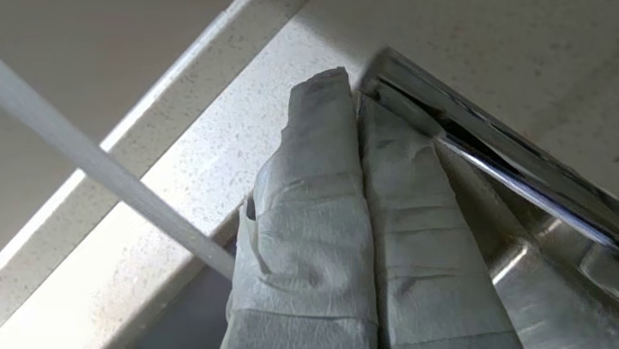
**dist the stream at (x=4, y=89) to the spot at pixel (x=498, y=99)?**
About 22.1 centimeters apart.

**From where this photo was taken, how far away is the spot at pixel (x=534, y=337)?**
The depth is 41.7 centimeters.

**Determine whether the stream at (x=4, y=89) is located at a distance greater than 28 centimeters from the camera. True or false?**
false

